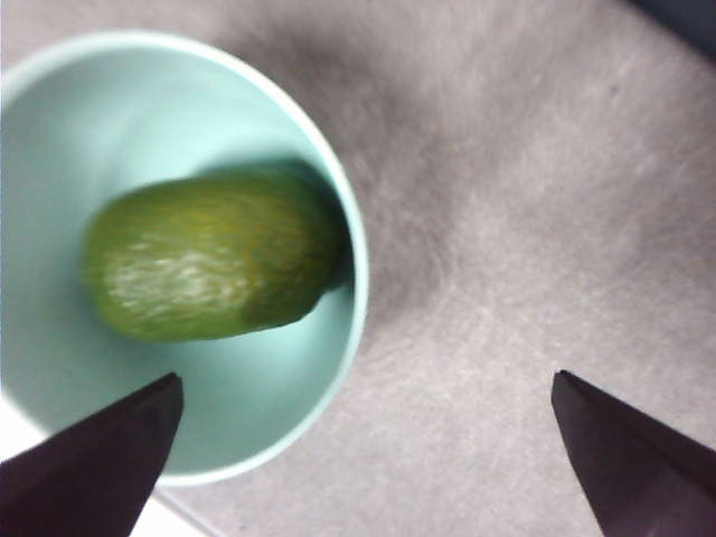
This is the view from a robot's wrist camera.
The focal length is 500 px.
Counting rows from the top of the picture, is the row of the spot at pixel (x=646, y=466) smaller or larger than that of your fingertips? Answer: Larger.
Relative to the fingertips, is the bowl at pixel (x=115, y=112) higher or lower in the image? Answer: Higher.
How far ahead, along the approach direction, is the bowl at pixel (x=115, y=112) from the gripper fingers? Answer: Around 0.052 meters.
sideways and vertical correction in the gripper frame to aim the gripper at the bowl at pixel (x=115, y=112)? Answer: 0.075 meters left, then 0.061 meters up.
